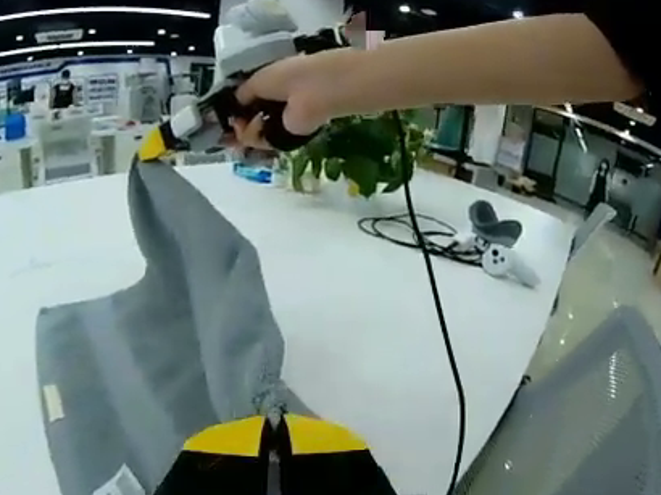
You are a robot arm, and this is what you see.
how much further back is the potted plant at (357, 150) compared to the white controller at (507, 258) ~14.7 centimetres
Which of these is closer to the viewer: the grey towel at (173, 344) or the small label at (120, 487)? the small label
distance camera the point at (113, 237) ~53.8 centimetres
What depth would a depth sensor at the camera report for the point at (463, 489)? ~22.3 centimetres
